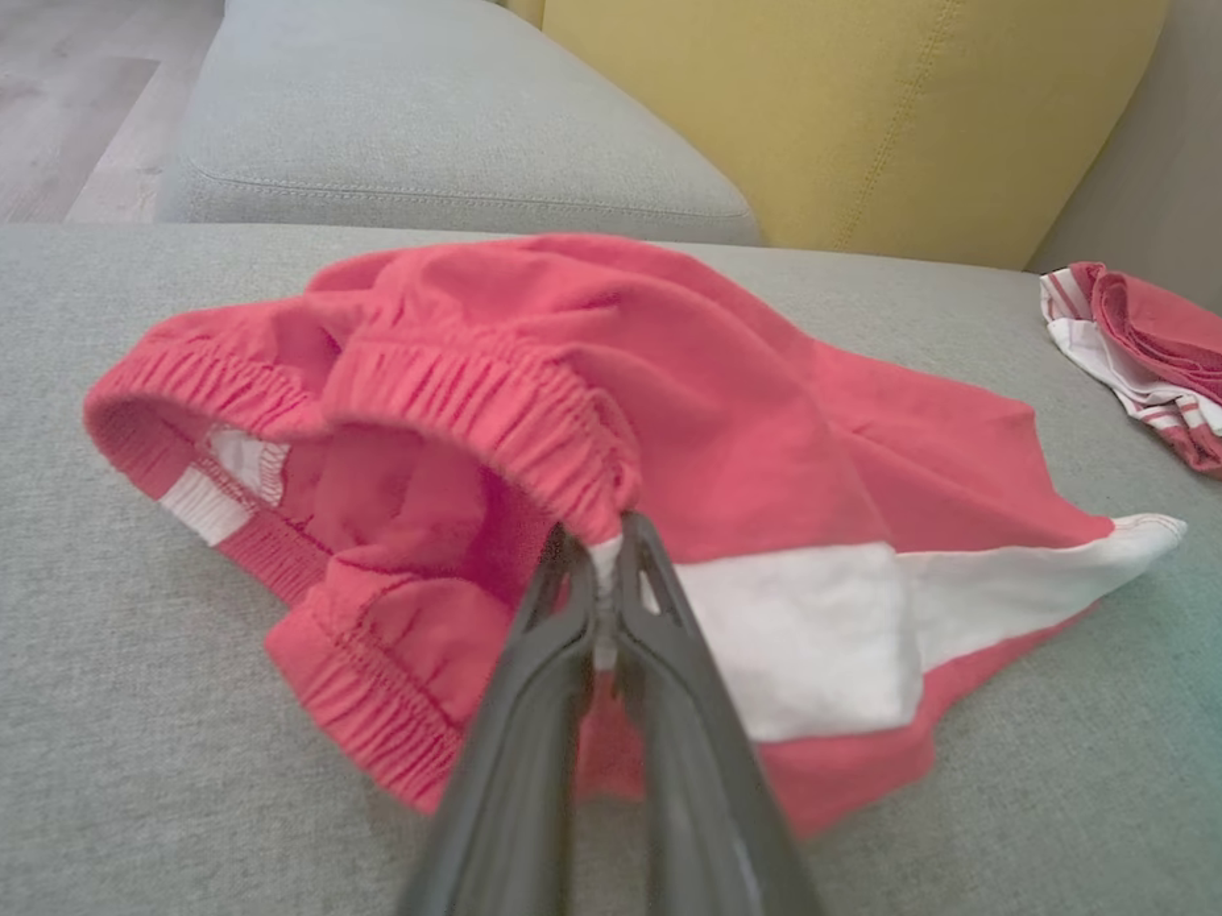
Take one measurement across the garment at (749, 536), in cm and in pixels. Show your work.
Real size ~ 31.3 cm
Opposite edges: (160, 500), (1151, 562)
Apparent size = sqrt((1151 - 160)**2 + (562 - 500)**2) = 993 px
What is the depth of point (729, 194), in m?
0.679
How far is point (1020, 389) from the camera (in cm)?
34.5
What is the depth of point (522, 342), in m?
0.109
